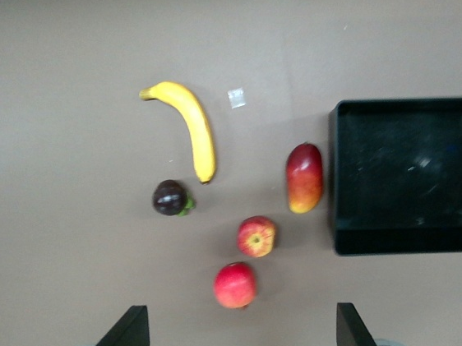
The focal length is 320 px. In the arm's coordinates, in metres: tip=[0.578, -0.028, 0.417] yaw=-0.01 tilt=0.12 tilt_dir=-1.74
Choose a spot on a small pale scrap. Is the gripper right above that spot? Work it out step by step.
Small pale scrap: pixel (237, 97)
Spot straight below the gripper: (263, 176)
Offset right in the image ≈ -0.042 m
Offset up in the image ≈ 0.140 m
Image right, in the arm's axes = (cos(yaw), sin(yaw)) = (cos(-0.01), sin(-0.01)) = (1.000, -0.010)
Image up, in the arm's axes = (-sin(yaw), cos(yaw)) = (0.010, 1.000)
Move = offset right × image right + offset up × image up = -0.042 × (1.000, -0.010) + 0.140 × (0.010, 1.000) = (-0.041, 0.140) m
New position = tip + move = (0.578, -0.028) + (-0.041, 0.140) = (0.537, 0.112) m
Distance to move = √((-0.041)² + 0.140²) = 0.146 m
Lined up (within 0.02 m)? 0.146 ≥ 0.02, so no
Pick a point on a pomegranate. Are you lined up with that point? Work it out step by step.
Pomegranate: pixel (236, 286)
Spot straight below the gripper: (263, 176)
Offset right in the image ≈ -0.050 m
Offset up in the image ≈ -0.186 m
Image right, in the arm's axes = (cos(yaw), sin(yaw)) = (cos(-0.01), sin(-0.01)) = (1.000, -0.010)
Image up, in the arm's axes = (-sin(yaw), cos(yaw)) = (0.010, 1.000)
Move = offset right × image right + offset up × image up = -0.050 × (1.000, -0.010) + (-0.186) × (0.010, 1.000) = (-0.052, -0.185) m
New position = tip + move = (0.578, -0.028) + (-0.052, -0.185) = (0.526, -0.213) m
Distance to move = √((-0.052)² + (-0.185)²) = 0.192 m
Lined up (within 0.02 m)? 0.192 ≥ 0.02, so no
